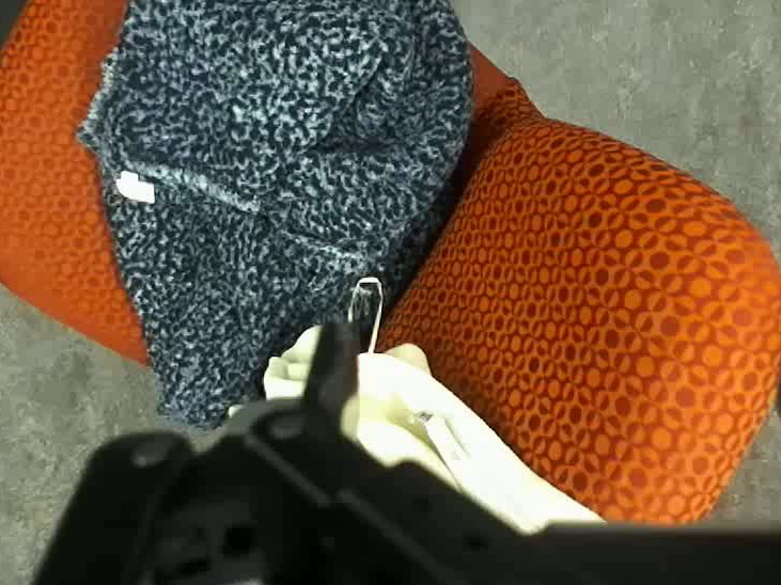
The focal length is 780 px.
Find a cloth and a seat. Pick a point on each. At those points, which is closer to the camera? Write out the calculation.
Cloth: at (276, 125), depth ≈ 69.0 cm
Seat: at (589, 309), depth ≈ 53.3 cm
Comparison: 53.3 < 69.0
Closer: seat
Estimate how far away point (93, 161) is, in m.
0.82
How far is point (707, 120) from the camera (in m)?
1.44
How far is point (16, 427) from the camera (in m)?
1.48
